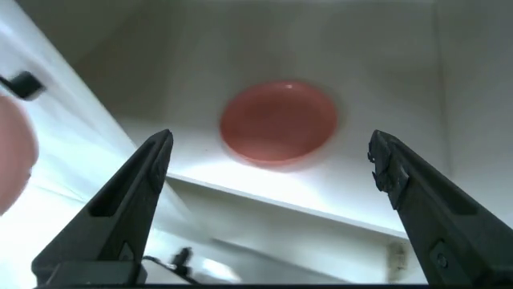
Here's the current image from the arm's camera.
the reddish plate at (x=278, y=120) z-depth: 38 centimetres
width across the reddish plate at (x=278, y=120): 17 centimetres
